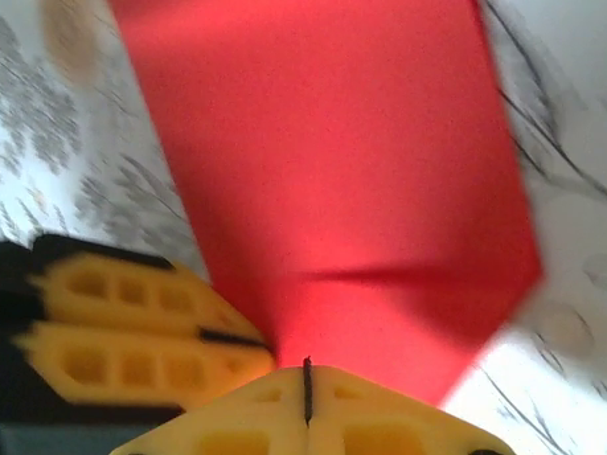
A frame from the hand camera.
Input: In terms of distance from the camera, by what margin does pixel (303,296) exceed pixel (558,316)? Round it.
Output: By about 4 centimetres.
Input: how far pixel (303,296) from the paper at (311,103)
Round it.
Output: Somewhere around 5 centimetres.
Input: Pixel (316,343) is how far from the camera? Round it.
Output: About 14 centimetres from the camera.
Input: Farther one, pixel (44,279) or pixel (567,250)?
Output: I'd go with pixel (44,279).
Input: Need to know how much deeper the paper at (311,103) is than pixel (238,438). Round it.
Output: by 4 centimetres
